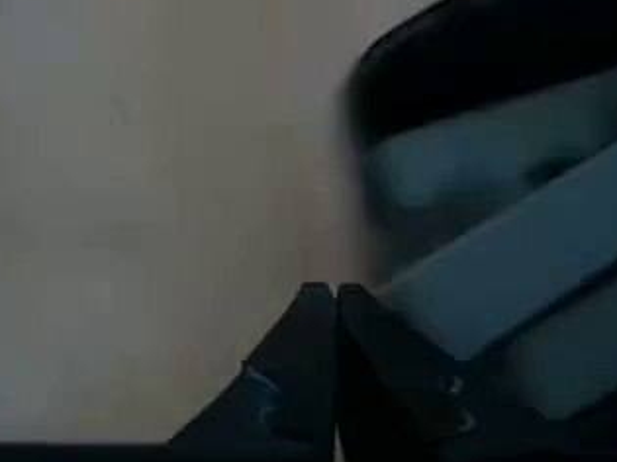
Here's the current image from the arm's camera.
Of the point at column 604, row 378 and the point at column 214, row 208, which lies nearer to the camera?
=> The point at column 604, row 378
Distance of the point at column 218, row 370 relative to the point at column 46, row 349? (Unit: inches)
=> 1.7 inches
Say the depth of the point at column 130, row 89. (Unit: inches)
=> 7.0 inches
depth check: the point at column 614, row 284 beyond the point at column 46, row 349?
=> No
